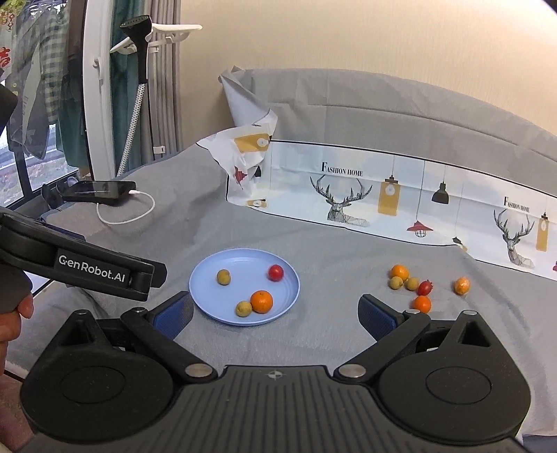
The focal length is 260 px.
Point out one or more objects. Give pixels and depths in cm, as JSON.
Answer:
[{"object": "red tomato", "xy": [276, 271], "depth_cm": 47.4}, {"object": "black phone", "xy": [99, 190], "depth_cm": 40.9}, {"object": "light blue plate", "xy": [208, 307], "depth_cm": 41.5}, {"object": "printed deer-pattern sheet", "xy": [382, 194], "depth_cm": 73.0}]

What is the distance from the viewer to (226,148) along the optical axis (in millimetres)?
716

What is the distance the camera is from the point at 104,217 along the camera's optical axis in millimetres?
370

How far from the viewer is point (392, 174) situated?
0.698m

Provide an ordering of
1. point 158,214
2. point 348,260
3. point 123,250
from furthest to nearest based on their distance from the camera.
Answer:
1. point 348,260
2. point 158,214
3. point 123,250

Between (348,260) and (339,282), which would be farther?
(348,260)

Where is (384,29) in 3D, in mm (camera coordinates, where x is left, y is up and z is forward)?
(-374, 710, 635)

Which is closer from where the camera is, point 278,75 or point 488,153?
point 488,153

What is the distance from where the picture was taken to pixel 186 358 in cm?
6.2

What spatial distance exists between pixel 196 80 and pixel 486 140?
1.145 m

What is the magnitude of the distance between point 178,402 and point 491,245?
34.36 inches

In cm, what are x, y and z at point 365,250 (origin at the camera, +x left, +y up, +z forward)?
(-21.0, -3.9, 58.8)

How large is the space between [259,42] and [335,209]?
2.352ft

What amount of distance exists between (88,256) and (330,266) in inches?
19.07

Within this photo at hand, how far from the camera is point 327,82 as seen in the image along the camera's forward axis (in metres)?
0.684

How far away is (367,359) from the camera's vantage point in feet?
0.203

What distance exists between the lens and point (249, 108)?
0.756 meters

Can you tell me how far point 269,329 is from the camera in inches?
15.44
